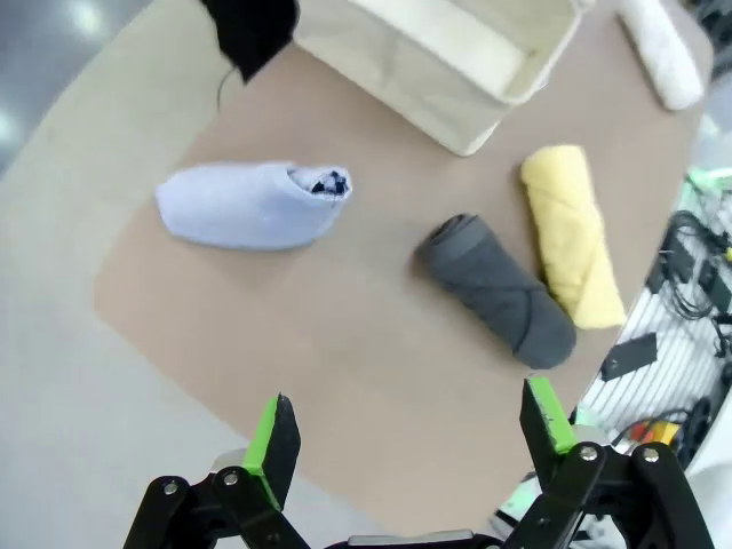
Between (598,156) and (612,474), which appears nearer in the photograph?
(612,474)

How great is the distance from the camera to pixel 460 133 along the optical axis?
44.4 cm

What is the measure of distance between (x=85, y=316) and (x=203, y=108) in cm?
83.9

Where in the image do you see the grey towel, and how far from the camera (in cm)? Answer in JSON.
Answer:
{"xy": [498, 292], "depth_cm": 40.8}

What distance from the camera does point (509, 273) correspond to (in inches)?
15.99

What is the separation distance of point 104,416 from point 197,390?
1.111m

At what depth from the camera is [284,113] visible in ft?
1.516

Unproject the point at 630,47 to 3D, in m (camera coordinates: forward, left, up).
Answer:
(0.551, -0.481, 0.418)

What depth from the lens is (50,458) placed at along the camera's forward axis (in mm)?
1160

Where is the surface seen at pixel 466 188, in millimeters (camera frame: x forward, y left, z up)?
(489, -125, 111)

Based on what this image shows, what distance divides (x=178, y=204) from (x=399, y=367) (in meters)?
0.301

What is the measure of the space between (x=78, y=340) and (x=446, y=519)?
52.27 inches

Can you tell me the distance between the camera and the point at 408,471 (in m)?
0.470

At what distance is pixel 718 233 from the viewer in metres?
0.717

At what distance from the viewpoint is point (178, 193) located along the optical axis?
1.260 feet

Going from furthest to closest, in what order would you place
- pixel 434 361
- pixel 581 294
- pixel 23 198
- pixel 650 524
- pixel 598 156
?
pixel 23 198
pixel 598 156
pixel 434 361
pixel 581 294
pixel 650 524

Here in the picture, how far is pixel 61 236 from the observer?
3.966ft

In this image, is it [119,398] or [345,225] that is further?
[119,398]
